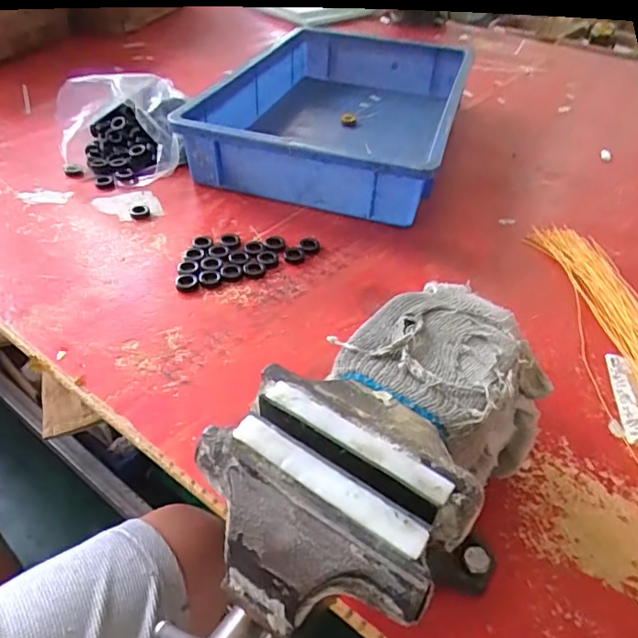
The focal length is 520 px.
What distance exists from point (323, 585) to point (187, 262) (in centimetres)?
36.4

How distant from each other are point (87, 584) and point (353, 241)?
375 millimetres

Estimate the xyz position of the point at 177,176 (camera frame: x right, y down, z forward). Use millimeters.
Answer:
(-167, -169, 615)

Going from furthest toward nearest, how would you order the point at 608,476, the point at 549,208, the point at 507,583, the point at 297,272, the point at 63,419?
1. the point at 63,419
2. the point at 549,208
3. the point at 297,272
4. the point at 608,476
5. the point at 507,583

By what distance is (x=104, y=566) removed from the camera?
41.4 centimetres

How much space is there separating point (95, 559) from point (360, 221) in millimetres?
400

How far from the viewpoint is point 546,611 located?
0.281 metres

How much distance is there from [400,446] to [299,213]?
39.8cm

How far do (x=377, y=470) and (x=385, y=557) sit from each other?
31 millimetres

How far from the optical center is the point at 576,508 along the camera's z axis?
1.077ft

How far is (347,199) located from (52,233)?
0.309m

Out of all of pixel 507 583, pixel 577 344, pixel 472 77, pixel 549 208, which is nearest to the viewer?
pixel 507 583

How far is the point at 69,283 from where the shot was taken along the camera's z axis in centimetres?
47.9

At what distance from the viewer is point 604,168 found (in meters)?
0.694

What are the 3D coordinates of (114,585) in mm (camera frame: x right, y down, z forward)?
(-159, 207, 404)

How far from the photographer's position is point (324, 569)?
0.579ft

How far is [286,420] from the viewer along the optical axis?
0.214 meters

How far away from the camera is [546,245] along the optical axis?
0.542m

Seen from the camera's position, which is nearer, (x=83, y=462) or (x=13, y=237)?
(x=13, y=237)

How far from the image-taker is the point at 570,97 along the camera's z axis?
88.0 centimetres

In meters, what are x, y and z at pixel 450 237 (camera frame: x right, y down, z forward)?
(0.137, -0.085, 0.543)

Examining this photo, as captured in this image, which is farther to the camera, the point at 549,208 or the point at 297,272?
the point at 549,208

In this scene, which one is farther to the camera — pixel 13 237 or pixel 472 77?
pixel 472 77
